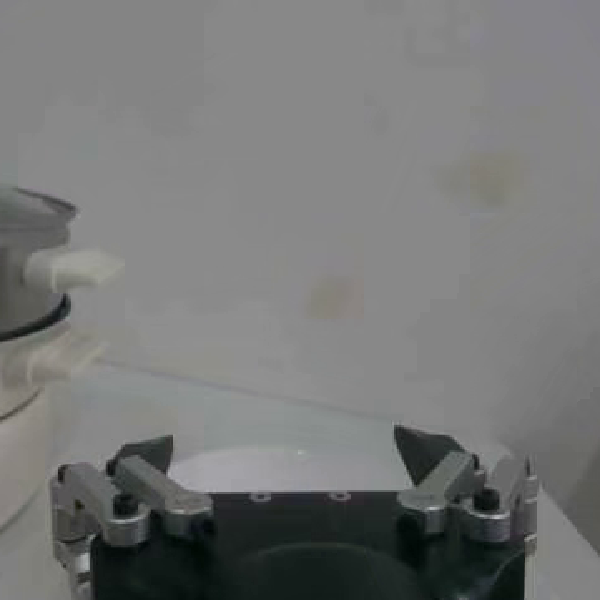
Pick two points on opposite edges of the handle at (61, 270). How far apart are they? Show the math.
Real span ≈ 5.7 cm
Opposite edges: (25, 270), (118, 270)
Span in the image = 118 - 25 = 93 px
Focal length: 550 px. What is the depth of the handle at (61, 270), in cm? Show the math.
Distance from the camera = focal length · real span / span in the image = 550 · 5.7 / 93 = 33.7 cm
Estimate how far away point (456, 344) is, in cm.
68.9
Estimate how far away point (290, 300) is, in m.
0.690
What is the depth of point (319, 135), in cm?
64.8
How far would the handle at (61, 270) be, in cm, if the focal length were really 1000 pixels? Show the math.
Distance from the camera = focal length · real span / span in the image = 1000 · 5.7 / 93 = 61.3 cm
